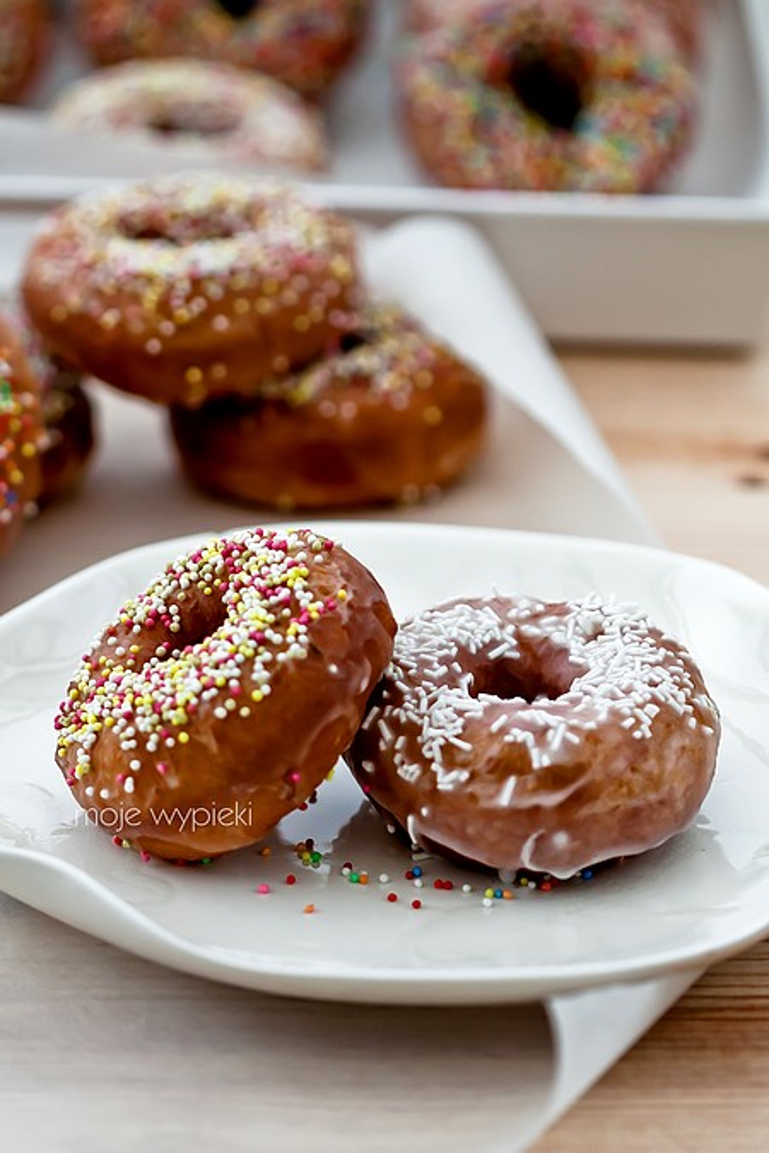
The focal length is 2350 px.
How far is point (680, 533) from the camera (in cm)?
75.7
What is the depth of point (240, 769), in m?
0.54
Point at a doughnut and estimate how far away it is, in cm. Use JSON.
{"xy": [539, 735], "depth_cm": 54.4}
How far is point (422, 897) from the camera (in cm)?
54.1
